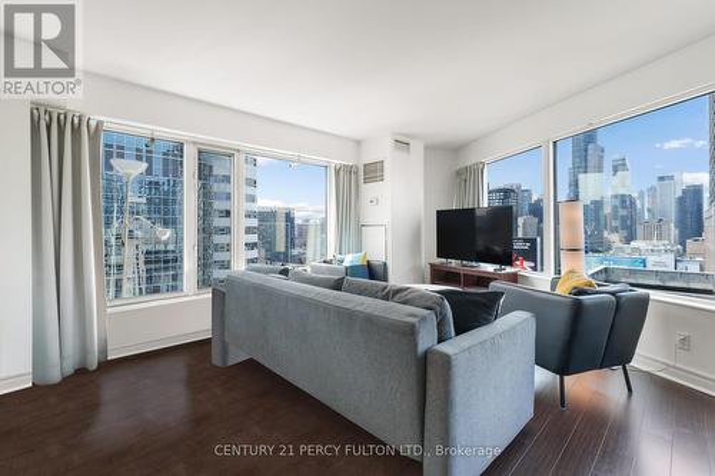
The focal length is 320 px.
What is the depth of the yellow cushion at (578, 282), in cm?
244.2
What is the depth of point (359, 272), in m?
4.13
